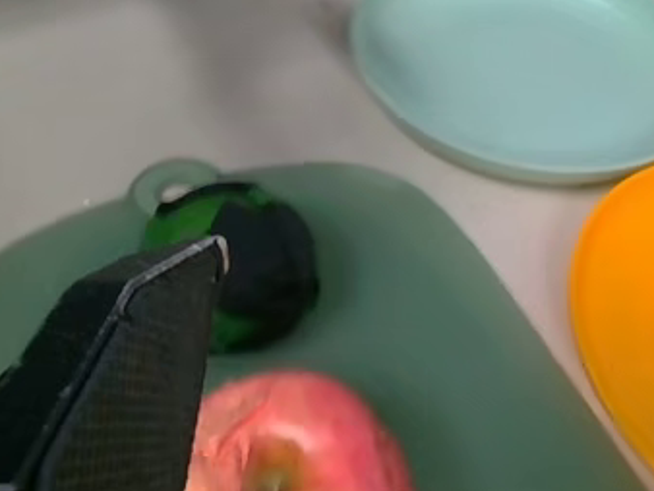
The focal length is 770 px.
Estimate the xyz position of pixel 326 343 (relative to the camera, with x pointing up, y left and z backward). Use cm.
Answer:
(-3.6, 0.0, -28.9)

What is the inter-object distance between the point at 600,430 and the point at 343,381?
9.4cm

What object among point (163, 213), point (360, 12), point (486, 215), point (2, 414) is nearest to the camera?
point (2, 414)

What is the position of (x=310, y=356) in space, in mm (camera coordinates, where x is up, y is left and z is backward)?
(-41, 5, -285)

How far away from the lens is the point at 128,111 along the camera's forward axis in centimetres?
37.1

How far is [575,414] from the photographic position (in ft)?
0.89

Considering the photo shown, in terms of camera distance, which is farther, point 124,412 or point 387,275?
point 387,275

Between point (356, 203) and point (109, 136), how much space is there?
11.9cm

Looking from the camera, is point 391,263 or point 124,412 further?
point 391,263

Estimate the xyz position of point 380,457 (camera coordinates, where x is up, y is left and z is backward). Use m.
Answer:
(-0.053, -0.014, -0.193)

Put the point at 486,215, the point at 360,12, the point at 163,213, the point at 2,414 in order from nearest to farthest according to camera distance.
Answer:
1. the point at 2,414
2. the point at 163,213
3. the point at 486,215
4. the point at 360,12

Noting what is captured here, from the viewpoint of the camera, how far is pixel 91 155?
351 mm

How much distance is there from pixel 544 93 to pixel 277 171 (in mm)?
151

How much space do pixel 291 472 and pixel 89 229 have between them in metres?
0.17

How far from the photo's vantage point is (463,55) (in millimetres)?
413

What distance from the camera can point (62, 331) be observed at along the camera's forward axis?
0.07m

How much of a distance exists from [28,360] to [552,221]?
0.962 feet

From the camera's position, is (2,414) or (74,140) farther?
(74,140)

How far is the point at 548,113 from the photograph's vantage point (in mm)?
380

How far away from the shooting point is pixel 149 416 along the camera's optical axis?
0.08 m

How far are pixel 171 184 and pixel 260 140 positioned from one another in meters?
0.05

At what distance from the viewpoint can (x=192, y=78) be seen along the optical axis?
0.39 metres

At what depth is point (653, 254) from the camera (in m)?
0.32
